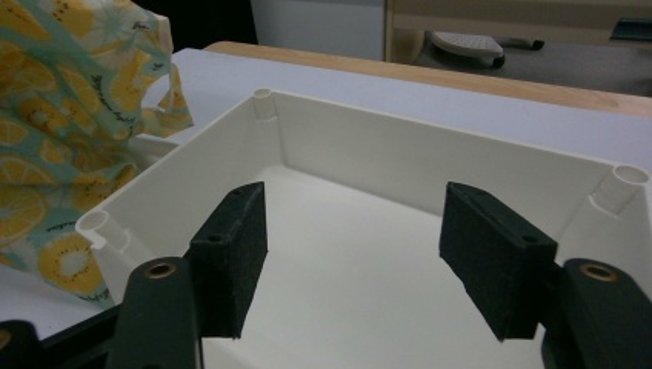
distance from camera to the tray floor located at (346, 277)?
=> Looks like 9.7 inches.
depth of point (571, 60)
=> Roughly 68.3 inches from the viewpoint.
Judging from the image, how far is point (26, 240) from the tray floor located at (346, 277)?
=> Around 8.6 inches, point to point.
